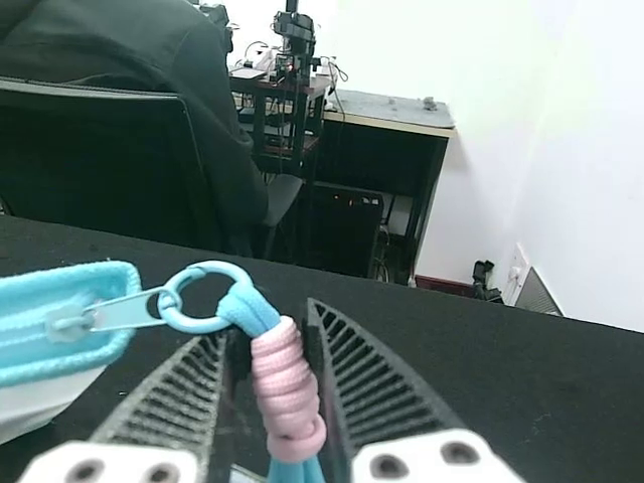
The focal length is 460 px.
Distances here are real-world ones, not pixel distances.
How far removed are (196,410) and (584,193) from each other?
1.222 meters

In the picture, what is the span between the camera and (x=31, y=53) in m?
0.551

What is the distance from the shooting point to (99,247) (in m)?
0.466

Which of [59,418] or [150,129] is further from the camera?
[150,129]

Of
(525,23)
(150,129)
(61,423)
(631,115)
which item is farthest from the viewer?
(525,23)

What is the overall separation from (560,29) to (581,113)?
32.9cm

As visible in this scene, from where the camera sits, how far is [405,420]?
0.085 metres

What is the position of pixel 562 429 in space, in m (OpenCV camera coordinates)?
(0.162, 0.126, 0.298)

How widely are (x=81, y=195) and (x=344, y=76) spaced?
1155 millimetres

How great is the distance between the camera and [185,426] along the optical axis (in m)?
0.082

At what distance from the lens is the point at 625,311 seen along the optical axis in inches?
35.14

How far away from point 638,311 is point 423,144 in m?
0.844

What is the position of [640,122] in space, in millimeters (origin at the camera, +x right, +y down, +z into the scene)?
(658, -233, 921)

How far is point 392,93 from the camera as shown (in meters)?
1.562

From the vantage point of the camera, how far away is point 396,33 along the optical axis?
1.483 meters

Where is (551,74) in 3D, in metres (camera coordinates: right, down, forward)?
(0.710, -0.487, 1.372)

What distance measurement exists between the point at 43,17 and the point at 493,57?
1.279 m

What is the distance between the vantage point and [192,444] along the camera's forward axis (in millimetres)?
79

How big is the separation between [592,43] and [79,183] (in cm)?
121.4

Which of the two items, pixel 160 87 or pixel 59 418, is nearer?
pixel 59 418

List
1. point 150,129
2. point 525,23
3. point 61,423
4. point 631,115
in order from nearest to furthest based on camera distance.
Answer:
point 61,423
point 150,129
point 631,115
point 525,23

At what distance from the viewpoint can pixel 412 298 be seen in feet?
1.373

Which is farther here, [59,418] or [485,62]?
[485,62]
